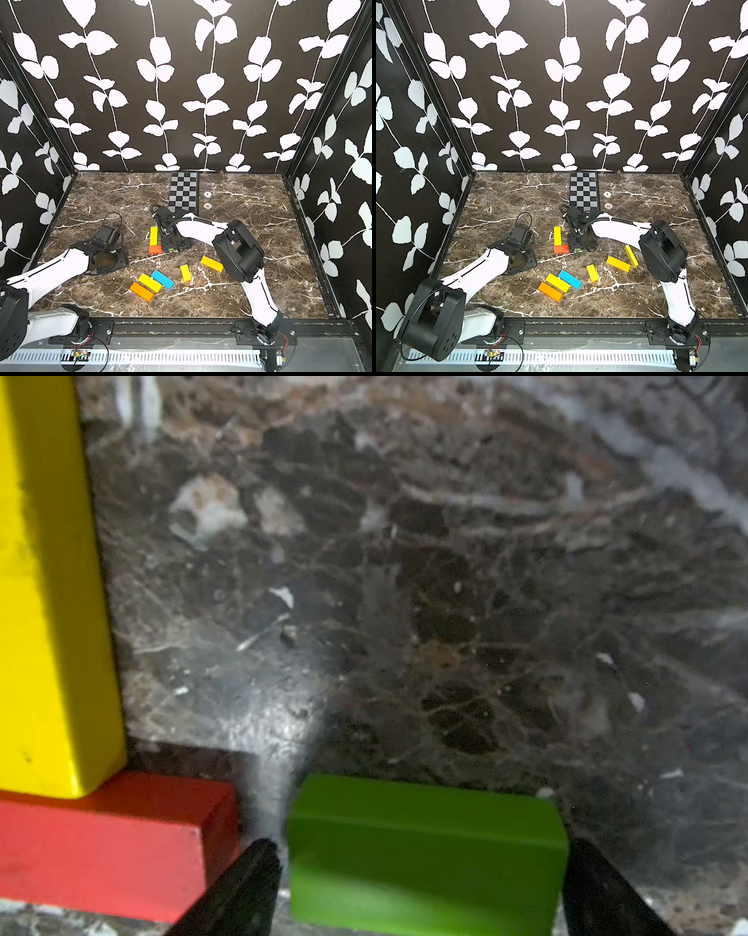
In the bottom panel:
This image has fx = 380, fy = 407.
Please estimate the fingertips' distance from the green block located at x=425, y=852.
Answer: 17 millimeters
